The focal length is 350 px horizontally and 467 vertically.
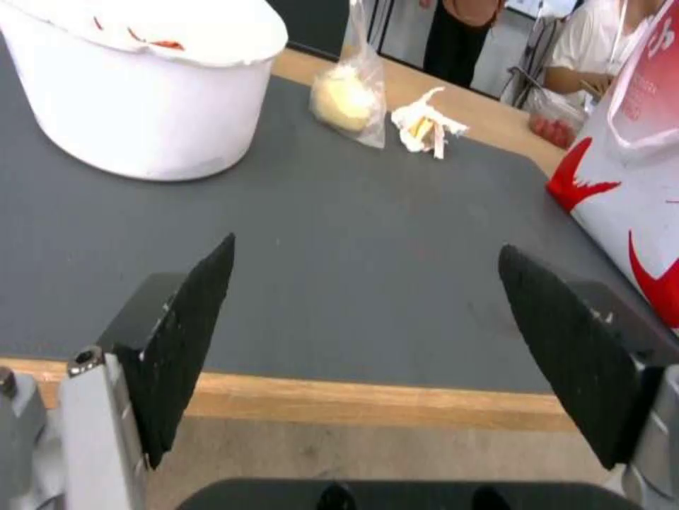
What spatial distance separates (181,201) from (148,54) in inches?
3.55

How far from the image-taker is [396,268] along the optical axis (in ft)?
1.057

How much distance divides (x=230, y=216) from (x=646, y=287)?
0.484 meters

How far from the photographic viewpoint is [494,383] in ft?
0.889

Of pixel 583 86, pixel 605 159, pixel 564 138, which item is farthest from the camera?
pixel 583 86

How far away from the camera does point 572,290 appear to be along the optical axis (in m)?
0.094

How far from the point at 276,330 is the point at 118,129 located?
0.160 metres

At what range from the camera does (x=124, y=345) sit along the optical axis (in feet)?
0.253

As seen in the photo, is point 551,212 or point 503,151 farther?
point 503,151

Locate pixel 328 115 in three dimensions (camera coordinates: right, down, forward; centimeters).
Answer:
(-1.3, -13.5, 43.9)

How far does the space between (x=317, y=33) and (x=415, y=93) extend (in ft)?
0.726

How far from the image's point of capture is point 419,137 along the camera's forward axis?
19.22 inches

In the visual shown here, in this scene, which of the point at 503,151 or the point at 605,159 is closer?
the point at 605,159

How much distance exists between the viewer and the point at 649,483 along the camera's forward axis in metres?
0.075

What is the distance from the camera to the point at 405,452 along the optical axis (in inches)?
46.07

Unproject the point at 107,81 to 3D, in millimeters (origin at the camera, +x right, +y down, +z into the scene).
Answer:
(-155, -89, 229)

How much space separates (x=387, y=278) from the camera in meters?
0.309

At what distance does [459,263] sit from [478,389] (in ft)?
0.397

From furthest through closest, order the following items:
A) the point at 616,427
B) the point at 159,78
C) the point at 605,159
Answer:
the point at 605,159, the point at 159,78, the point at 616,427

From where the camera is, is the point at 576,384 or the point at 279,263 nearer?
the point at 576,384

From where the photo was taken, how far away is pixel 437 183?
459mm

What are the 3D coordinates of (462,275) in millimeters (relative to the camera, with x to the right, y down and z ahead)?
(125, 14, 348)

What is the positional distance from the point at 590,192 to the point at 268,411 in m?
0.499
